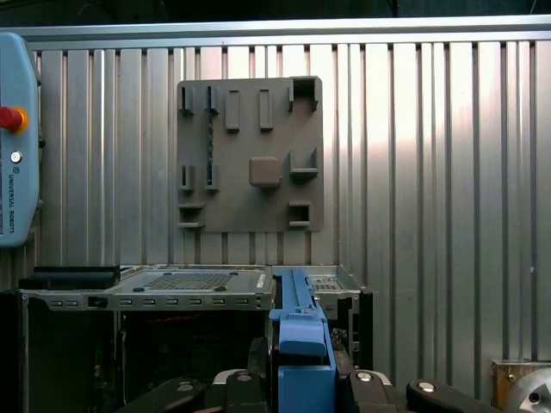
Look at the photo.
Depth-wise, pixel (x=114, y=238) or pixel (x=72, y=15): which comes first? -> pixel (x=114, y=238)
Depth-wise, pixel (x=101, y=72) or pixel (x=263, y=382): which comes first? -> pixel (x=263, y=382)
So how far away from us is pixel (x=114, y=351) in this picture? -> 47.5 centimetres
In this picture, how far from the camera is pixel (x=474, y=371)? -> 47.9 centimetres
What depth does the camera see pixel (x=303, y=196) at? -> 47.8 centimetres
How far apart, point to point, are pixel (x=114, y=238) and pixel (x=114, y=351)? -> 15.9 centimetres
